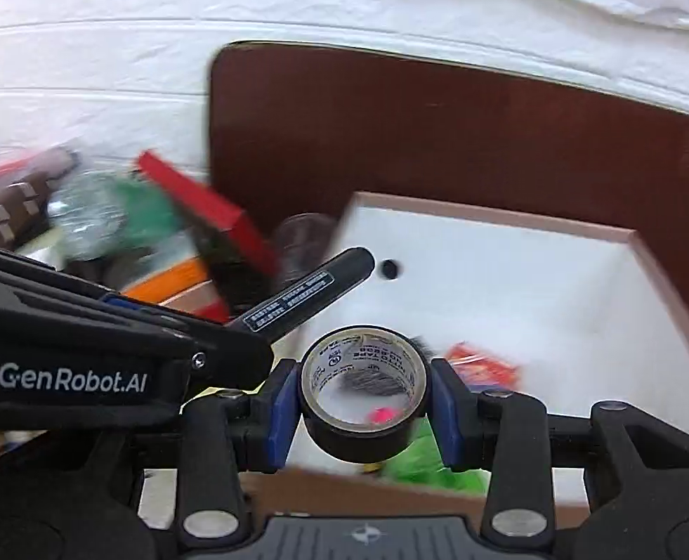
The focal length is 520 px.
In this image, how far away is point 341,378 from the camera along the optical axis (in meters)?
0.15

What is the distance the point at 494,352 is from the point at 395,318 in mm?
103

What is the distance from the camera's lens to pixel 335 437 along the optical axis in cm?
12.3

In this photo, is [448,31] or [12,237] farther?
[448,31]

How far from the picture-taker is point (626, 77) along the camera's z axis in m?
0.41

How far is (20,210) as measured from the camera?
400mm

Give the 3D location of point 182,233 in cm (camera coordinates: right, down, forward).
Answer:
(-14.0, -3.9, 43.6)

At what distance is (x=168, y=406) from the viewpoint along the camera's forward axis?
0.09 metres

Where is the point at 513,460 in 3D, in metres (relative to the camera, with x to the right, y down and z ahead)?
(0.025, 0.027, 0.073)

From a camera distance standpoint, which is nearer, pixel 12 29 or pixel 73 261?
pixel 73 261

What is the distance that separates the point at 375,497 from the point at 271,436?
13.7 cm

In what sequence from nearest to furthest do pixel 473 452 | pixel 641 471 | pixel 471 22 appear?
pixel 641 471
pixel 473 452
pixel 471 22

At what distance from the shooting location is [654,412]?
0.35 metres

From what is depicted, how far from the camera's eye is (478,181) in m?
0.46

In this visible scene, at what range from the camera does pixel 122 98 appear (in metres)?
0.51

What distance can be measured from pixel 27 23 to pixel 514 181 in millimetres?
569

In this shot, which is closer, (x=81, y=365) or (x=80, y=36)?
(x=81, y=365)

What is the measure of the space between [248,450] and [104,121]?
1.773 feet

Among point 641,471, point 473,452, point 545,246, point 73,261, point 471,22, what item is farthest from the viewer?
point 545,246

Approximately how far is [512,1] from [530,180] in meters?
0.17

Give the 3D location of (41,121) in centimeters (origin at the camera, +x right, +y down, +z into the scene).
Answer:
(-36.7, -18.4, 53.6)

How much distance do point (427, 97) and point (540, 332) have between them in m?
0.26

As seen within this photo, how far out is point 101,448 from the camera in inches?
2.90
